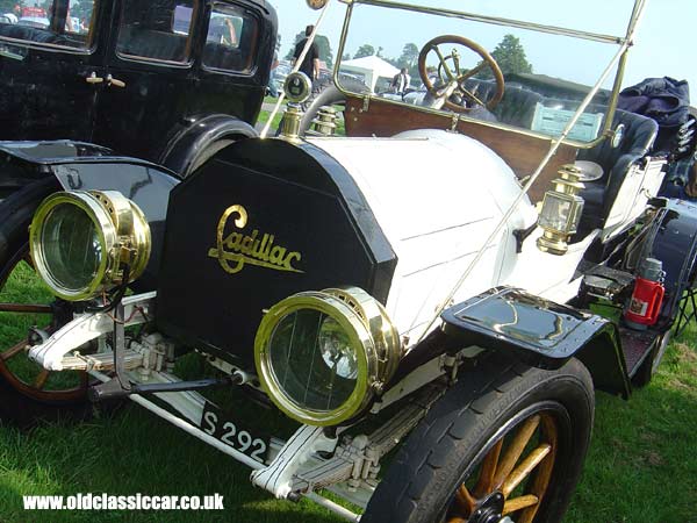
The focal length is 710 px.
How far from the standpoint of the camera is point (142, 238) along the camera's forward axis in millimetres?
2051

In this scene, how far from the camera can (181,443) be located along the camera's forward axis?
8.48 ft

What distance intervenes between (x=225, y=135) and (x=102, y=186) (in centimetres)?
269

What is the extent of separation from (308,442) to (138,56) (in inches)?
138

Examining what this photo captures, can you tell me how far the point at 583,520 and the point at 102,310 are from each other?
1.88 meters

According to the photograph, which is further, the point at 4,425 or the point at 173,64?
the point at 173,64

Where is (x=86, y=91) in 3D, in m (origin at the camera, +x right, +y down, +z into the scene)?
(-1.61, -1.05, 4.35)

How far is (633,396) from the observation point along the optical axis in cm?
378

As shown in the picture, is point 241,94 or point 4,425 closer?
point 4,425

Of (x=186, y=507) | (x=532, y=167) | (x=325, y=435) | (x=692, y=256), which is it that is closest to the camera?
(x=325, y=435)

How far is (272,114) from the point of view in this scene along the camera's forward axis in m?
2.73

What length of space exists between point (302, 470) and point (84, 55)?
3353 millimetres

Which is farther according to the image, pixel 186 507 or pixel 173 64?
pixel 173 64

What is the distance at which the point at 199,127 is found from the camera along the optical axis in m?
4.91

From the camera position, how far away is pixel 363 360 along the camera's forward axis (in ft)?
5.26

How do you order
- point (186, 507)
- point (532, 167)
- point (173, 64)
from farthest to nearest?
point (173, 64) > point (532, 167) > point (186, 507)

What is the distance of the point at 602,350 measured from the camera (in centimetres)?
220

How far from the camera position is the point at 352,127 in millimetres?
3246

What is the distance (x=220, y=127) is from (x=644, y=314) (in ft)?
10.1

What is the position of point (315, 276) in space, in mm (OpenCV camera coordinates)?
(-90, 39, 1913)

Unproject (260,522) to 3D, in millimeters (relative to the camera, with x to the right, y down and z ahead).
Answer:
(-286, 851, 2303)

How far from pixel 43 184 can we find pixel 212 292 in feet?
2.75

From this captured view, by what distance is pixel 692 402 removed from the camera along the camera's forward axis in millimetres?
3840
